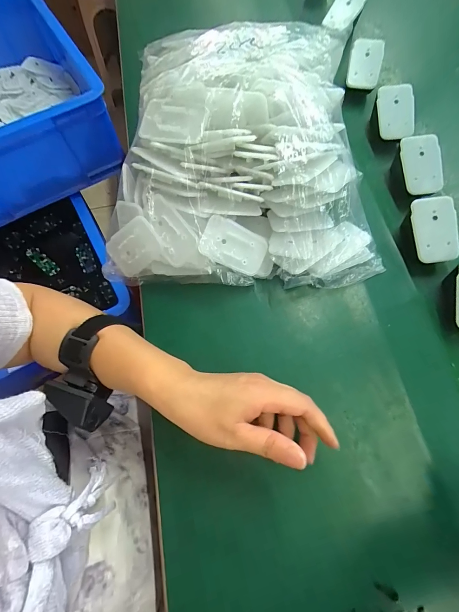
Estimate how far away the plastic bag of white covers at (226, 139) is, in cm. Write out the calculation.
Edge pixels: (105, 266), (383, 266)
Physical size ≈ 30.3 cm
Apparent size = 383 - 105 = 278 px
Focal length ≈ 290 px
Depth = focal length * physical size / apparent size = 290 * 30.3 / 278 = 31.6 cm
